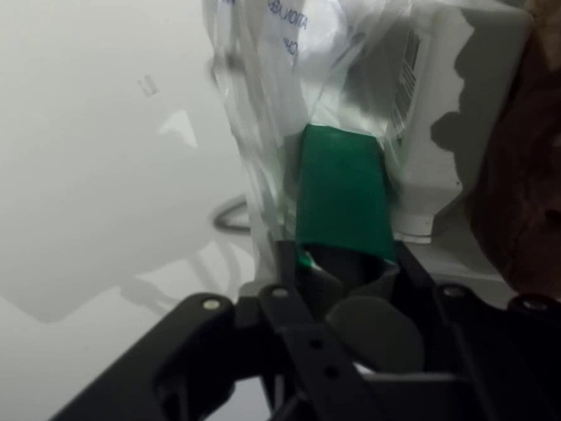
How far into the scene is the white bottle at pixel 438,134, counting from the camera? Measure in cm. ~17.7 centimeters
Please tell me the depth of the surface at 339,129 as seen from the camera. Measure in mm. ~216 millimeters
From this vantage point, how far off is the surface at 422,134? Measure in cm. ~17.8 centimeters
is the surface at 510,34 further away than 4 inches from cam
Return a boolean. True
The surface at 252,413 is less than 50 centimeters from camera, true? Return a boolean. True
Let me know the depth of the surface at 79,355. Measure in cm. ~35.7 centimeters
